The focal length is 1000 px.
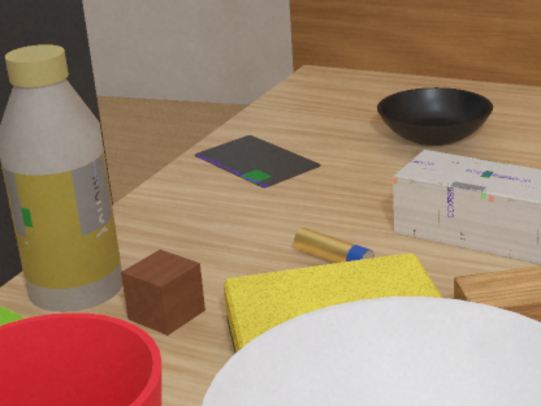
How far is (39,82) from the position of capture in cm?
51.7

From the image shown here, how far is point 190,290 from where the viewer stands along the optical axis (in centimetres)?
53.8

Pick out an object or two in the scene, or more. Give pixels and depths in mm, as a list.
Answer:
- cube (163, 292): 521 mm
- bottle (57, 185): 528 mm
- card (258, 160): 735 mm

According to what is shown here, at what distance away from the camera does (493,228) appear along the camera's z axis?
579 mm

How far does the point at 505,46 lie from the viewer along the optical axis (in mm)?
843

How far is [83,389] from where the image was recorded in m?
0.368

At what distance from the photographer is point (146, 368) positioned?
0.344m

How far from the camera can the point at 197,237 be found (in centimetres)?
63.2

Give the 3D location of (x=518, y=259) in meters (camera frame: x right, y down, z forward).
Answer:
(0.144, 0.033, 0.578)

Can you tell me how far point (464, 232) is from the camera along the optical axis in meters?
0.591
